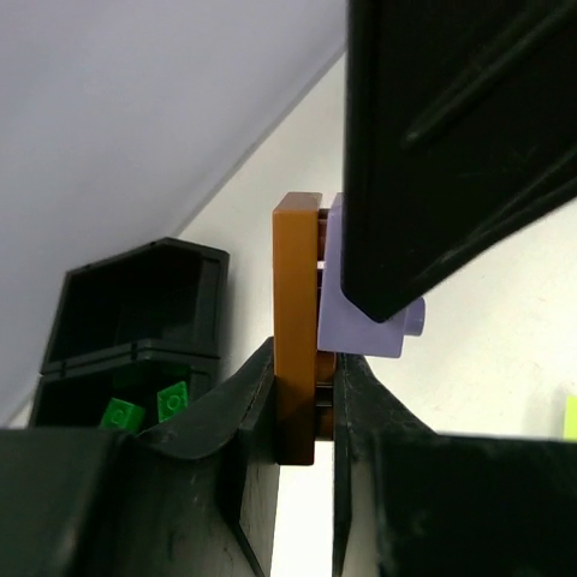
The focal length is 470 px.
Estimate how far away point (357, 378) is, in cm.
10.7
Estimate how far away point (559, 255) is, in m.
0.373
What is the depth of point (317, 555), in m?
0.351
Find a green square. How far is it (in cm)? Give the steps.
Pixel: (125, 415)
Endpoints: (105, 411), (140, 423)
Size in pixels = sqrt((140 - 105)^2 + (423 - 411)^2) = 37 px
Real size ≈ 3.8 cm
Depth = focal length * real size / size in pixels = 470 * 3.8 / 37 = 48.3 cm
